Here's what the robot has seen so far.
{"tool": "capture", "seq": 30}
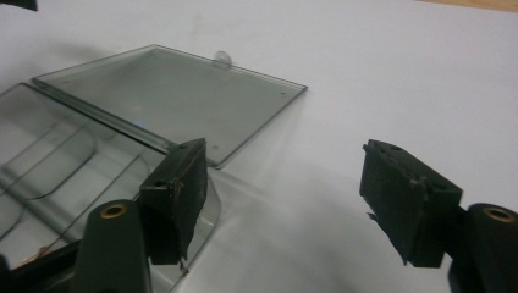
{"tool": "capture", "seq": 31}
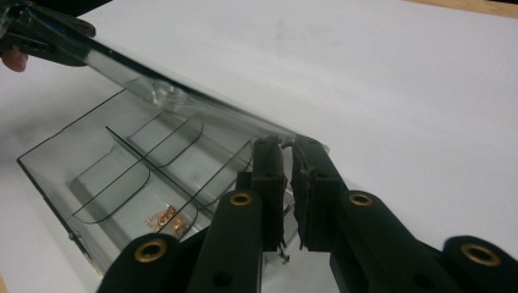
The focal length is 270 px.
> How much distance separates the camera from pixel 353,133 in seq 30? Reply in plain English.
Looking through the camera, pixel 353,133 in seq 30 is about 19.6 cm away.
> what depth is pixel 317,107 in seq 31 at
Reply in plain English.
Pixel 317,107 in seq 31 appears at a camera distance of 25.0 cm.
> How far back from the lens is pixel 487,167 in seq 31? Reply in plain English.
Measured from the camera, pixel 487,167 in seq 31 is 19.0 cm away.
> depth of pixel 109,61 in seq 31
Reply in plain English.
From where the picture was taken, pixel 109,61 in seq 31 is about 18.5 cm away.
